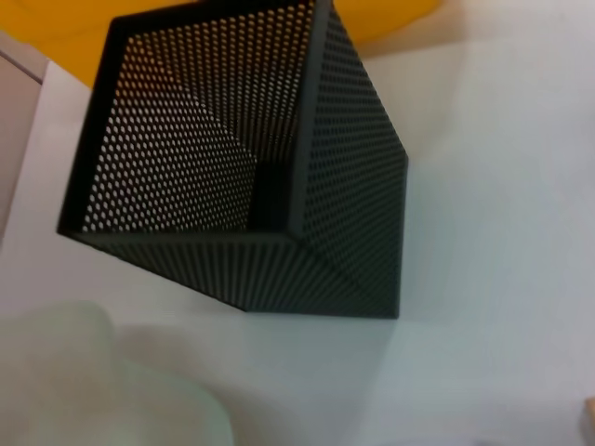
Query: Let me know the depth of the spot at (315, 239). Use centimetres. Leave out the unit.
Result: 14.3
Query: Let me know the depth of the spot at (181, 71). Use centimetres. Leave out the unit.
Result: 20.0
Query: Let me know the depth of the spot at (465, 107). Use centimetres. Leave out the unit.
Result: 24.0
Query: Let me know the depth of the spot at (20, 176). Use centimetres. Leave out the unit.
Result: 34.2
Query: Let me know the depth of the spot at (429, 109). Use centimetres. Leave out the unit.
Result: 24.7
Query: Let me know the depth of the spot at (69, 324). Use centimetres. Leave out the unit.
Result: 22.8
